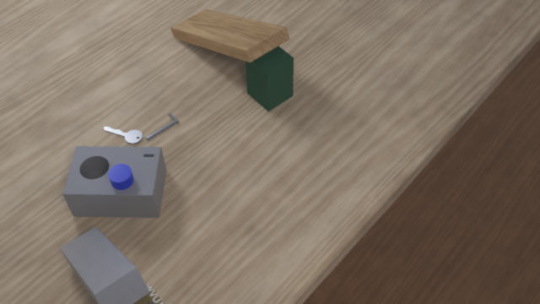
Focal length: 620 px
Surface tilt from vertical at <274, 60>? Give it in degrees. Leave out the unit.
90
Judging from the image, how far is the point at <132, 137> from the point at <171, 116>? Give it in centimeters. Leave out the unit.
5.9
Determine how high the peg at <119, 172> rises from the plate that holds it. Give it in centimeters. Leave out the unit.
1.5
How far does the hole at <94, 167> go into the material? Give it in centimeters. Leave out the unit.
2.9
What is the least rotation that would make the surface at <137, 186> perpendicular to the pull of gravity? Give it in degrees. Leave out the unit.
1
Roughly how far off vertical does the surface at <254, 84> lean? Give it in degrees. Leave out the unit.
0
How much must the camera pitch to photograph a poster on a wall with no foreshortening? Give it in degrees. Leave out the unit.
51
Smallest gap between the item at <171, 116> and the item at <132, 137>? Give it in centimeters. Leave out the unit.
0.5
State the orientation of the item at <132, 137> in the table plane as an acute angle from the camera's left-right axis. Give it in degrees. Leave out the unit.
31
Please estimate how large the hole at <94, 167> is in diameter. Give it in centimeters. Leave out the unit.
3.4
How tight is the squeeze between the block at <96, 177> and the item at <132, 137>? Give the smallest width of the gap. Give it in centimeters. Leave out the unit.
4.1
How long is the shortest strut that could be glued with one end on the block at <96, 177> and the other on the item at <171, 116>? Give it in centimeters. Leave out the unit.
4.7
